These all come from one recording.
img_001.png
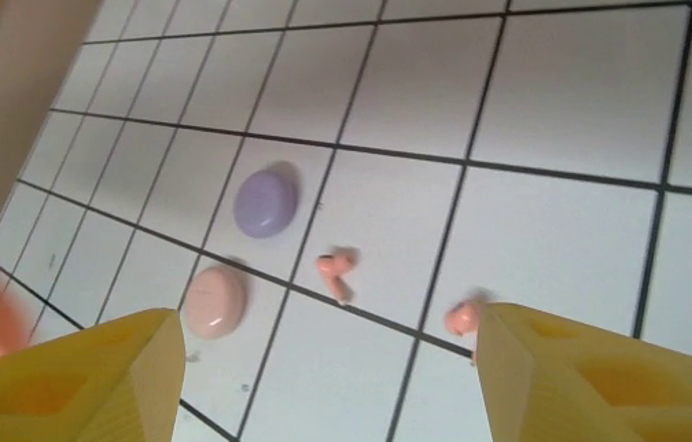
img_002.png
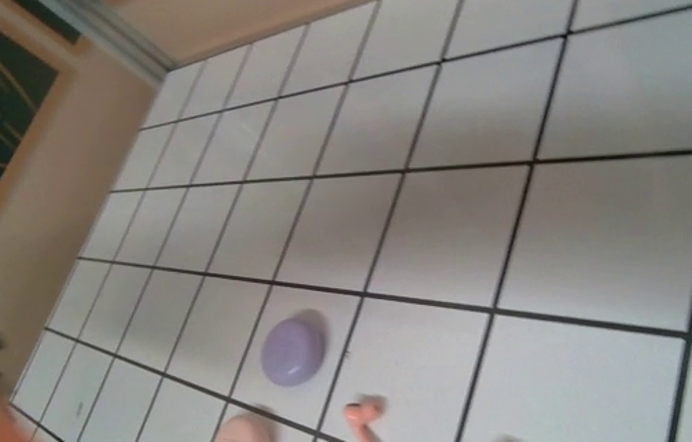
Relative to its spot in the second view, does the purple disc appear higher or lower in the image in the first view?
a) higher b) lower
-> a
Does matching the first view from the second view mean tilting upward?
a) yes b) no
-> b
